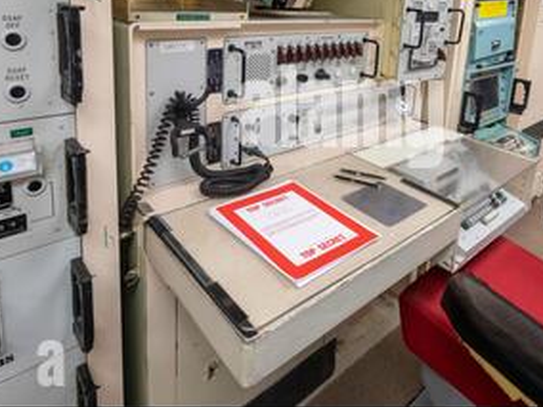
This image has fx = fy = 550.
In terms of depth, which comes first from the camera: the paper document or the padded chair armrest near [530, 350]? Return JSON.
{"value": "padded chair armrest"}
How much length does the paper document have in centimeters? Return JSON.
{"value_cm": 26.2}
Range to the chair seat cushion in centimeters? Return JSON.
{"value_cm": 107.0}
